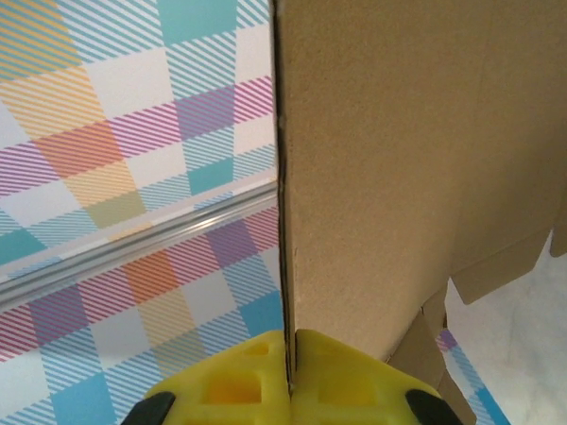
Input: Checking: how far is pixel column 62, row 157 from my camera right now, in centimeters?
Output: 48.1 centimeters
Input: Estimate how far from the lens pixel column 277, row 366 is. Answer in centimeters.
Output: 7.2 centimeters
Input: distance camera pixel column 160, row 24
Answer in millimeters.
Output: 388 millimeters
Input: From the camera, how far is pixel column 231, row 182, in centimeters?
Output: 75.1 centimeters
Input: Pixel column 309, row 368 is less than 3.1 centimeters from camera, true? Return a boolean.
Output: False
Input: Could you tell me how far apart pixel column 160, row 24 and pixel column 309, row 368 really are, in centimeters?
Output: 41.3 centimeters
